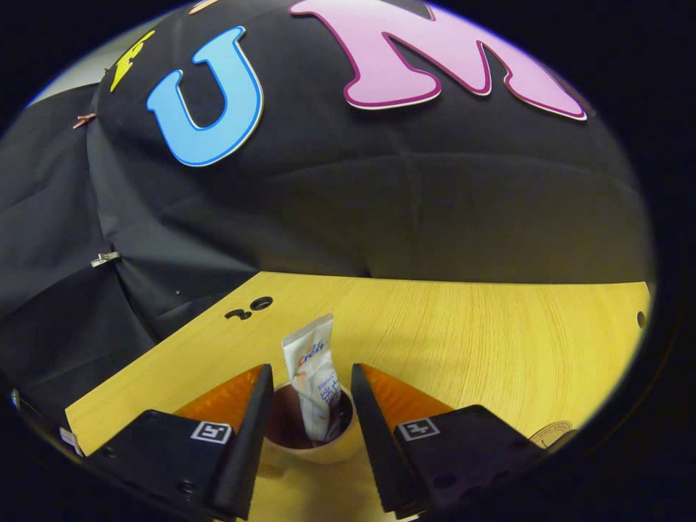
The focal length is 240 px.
Query: what's the real distance the point at x=215, y=286 to the point at x=197, y=331
Roughly is fine.
Result: 0.25 m
Query: Which of the point at x=313, y=172 and the point at x=337, y=244 is at the greater distance from the camera?
Result: the point at x=337, y=244
Query: Please tell me whether the point at x=197, y=331 or the point at x=454, y=317 is farther from the camera.
Result: the point at x=197, y=331
